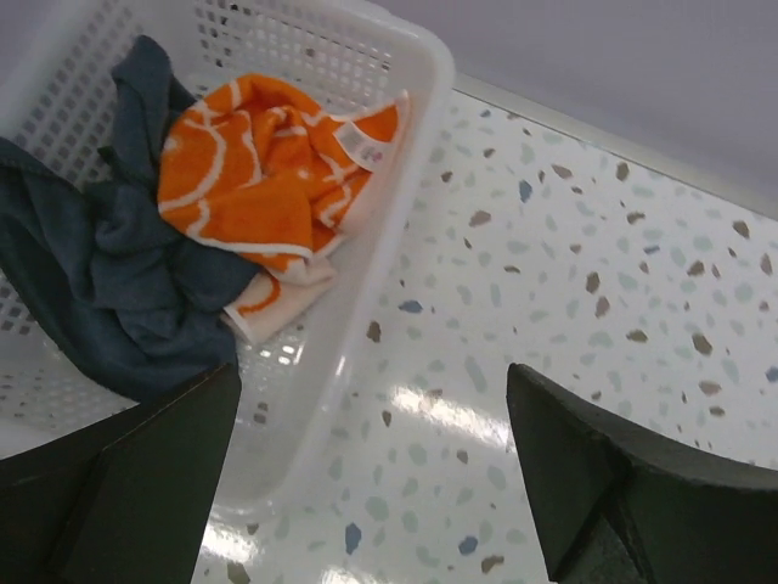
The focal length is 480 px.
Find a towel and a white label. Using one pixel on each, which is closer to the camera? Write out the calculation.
Towel: pixel (125, 292), depth: about 32.9 cm
White label: pixel (362, 149), depth: about 38.5 cm
Depths: 32.9 < 38.5
Closer: towel
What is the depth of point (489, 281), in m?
0.412
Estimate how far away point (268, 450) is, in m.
0.320
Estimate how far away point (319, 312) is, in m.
0.376
